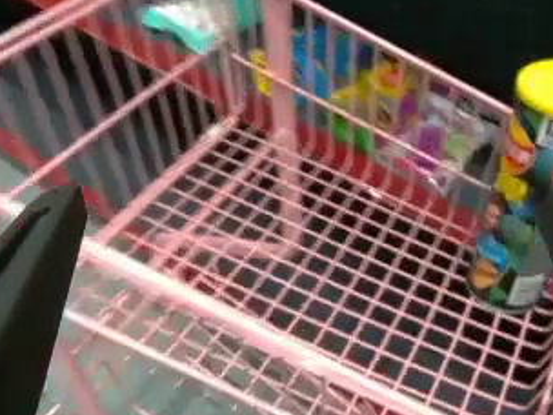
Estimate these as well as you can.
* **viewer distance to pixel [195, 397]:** 100.2 cm.
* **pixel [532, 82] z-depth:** 39.8 cm.
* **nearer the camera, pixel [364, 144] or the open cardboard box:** Not in view.
